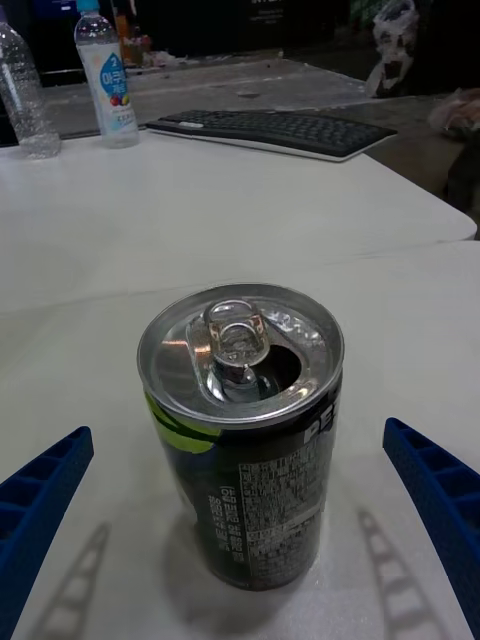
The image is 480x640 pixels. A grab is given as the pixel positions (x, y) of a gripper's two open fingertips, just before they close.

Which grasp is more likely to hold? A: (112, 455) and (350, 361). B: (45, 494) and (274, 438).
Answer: A

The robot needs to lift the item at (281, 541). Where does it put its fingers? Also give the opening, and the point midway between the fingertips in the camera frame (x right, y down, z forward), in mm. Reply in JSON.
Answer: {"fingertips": [[121, 424], [370, 402]], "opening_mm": 76, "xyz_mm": [3, 27, 119]}

